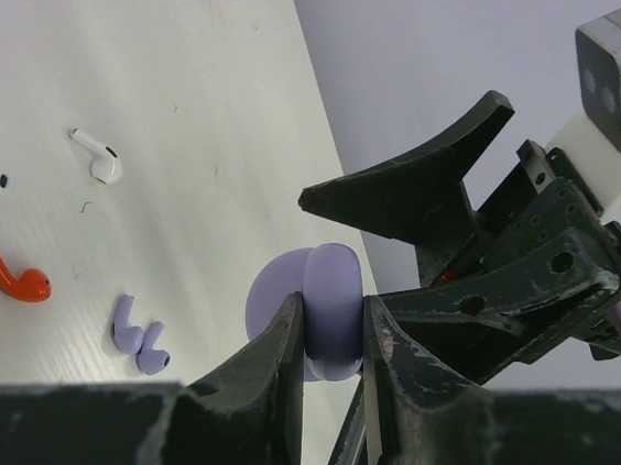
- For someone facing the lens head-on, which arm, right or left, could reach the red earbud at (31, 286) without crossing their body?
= right
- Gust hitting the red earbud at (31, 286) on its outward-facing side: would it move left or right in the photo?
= right
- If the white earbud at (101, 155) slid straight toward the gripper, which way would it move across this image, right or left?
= right
